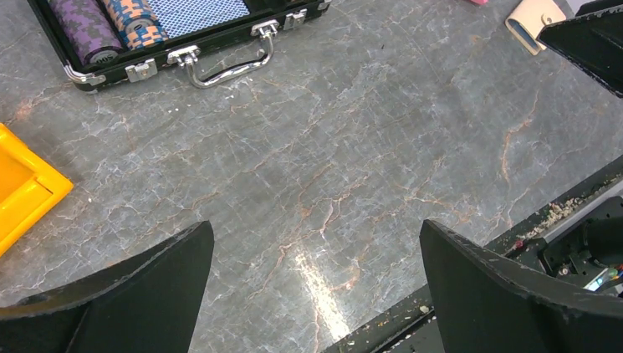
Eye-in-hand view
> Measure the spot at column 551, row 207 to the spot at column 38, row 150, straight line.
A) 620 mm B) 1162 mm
A
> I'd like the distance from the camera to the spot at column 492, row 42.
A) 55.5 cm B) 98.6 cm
A
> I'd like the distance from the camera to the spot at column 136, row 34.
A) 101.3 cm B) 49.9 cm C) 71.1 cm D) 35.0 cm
D
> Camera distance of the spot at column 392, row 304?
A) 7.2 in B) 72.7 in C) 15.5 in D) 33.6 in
C
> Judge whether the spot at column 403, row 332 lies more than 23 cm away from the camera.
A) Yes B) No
A
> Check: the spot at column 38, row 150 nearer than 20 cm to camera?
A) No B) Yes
A
